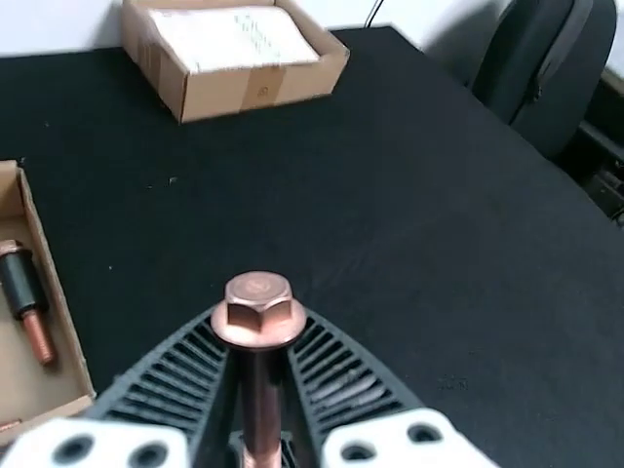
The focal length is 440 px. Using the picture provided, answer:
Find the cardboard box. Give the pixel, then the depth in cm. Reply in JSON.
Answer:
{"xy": [39, 381], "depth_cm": 23.5}

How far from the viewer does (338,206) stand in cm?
39.0

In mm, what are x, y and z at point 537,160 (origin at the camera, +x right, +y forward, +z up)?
(282, 551, 91)

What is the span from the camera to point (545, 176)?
20.91 inches

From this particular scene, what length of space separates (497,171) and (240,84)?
0.998 ft

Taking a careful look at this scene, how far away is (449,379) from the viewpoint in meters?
0.314

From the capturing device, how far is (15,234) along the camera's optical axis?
0.279 metres

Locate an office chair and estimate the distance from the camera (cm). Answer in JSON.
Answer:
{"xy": [556, 68], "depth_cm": 71.3}

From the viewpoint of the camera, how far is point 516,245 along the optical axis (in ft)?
1.421

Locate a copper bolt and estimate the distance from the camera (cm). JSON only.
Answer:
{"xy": [258, 312], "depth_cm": 9.7}

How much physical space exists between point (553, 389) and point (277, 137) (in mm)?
314

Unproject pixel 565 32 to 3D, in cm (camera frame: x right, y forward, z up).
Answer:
(38.7, 66.9, 30.4)

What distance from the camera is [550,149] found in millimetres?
891

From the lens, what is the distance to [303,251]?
1.135ft

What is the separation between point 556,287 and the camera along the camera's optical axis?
41.2 cm

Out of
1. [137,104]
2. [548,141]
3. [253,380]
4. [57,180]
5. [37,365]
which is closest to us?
[253,380]

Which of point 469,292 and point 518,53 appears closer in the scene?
point 469,292

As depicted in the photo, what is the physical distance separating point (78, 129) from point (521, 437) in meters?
0.400

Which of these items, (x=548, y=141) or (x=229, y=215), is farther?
(x=548, y=141)

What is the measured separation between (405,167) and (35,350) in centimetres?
35.4
